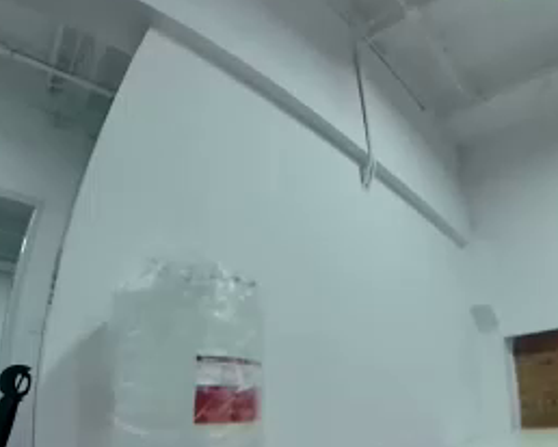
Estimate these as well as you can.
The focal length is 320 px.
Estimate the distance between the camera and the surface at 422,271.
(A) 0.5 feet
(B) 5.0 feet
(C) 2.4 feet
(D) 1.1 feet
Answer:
(B)
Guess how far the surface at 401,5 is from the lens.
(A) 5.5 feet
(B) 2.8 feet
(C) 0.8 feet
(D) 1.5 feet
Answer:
(A)
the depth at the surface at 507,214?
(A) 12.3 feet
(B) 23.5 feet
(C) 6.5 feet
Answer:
(C)
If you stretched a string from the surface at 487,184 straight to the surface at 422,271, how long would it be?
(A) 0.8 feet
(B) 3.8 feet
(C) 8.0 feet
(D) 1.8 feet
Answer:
(B)
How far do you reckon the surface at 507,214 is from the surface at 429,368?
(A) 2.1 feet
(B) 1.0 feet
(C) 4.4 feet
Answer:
(C)
